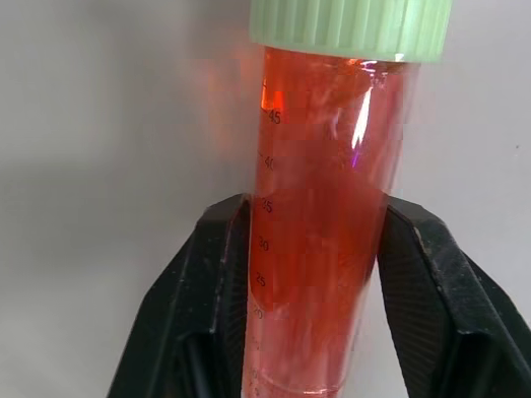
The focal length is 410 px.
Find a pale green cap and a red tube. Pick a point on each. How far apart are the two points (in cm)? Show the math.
Pale green cap: at (349, 12), depth ≈ 6.7 cm
Red tube: at (318, 234), depth ≈ 8.4 cm
Difference across the image ≈ 3.9 cm
Depth difference = 8.4 - 6.7 = 1.7 cm
Distance = sqrt(difference across the image^2 + depth difference^2) = sqrt(3.9^2 + 1.7^2) = 4.3 cm
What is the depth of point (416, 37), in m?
0.07
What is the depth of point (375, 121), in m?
0.08
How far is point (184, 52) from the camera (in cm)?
9.1
